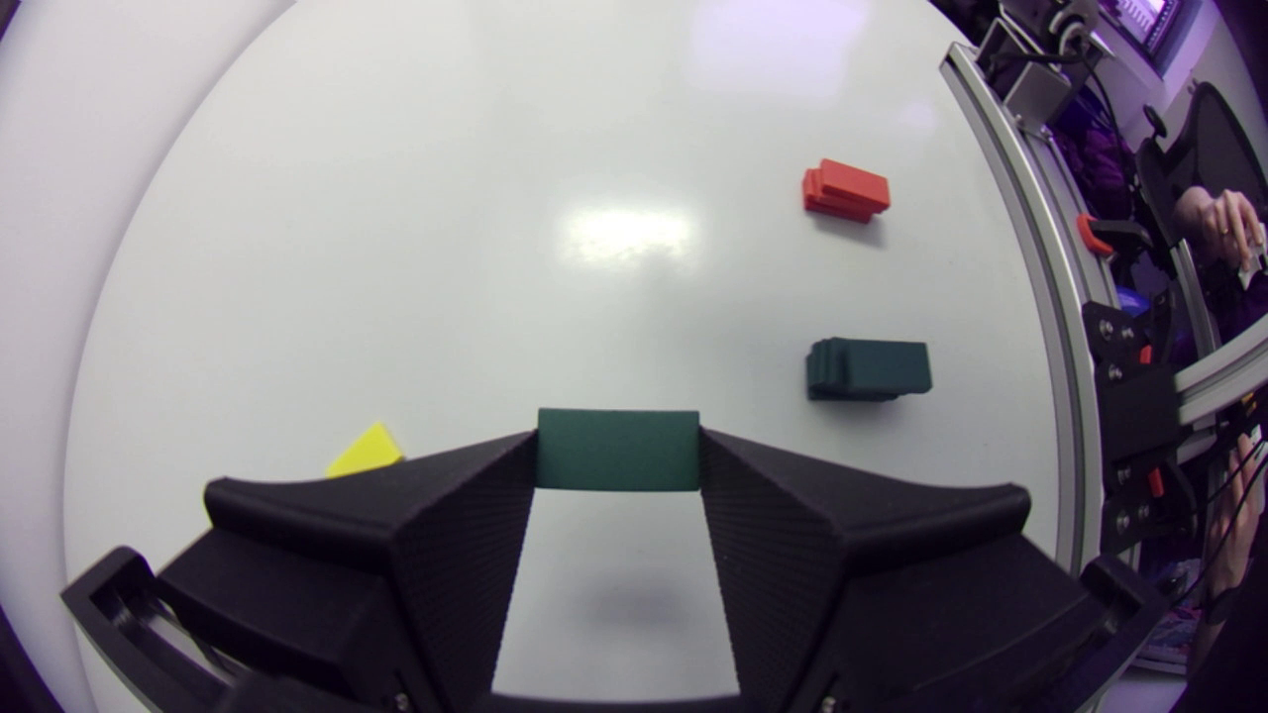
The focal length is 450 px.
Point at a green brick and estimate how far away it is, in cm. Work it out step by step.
Pixel: (618, 451)
Endpoints: (617, 492), (618, 410)
Size in pixels = √((618 − 617)² + (492 − 410)²) = 82 px
True size ≈ 2.8 cm
Distance from the camera = focal length × true size / size in pixels = 450 × 2.8 / 82 = 15.4 cm
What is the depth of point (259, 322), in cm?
21.6
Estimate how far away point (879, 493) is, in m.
0.062
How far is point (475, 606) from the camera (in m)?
0.077
